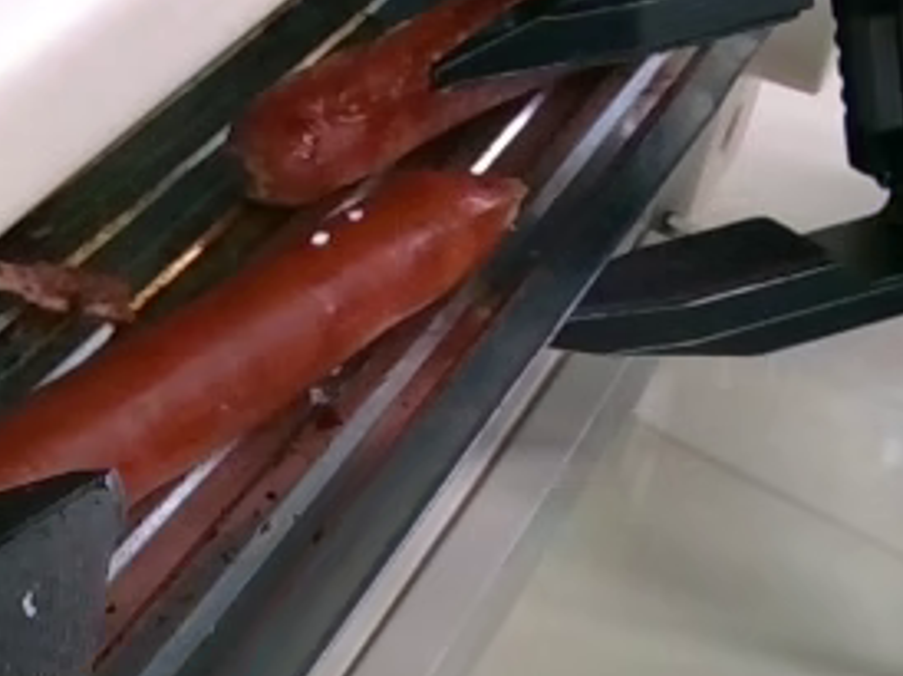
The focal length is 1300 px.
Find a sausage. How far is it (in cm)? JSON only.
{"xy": [179, 384], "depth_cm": 15.3}
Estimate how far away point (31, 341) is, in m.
0.176
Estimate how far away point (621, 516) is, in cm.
28.9
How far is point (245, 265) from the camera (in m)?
0.171
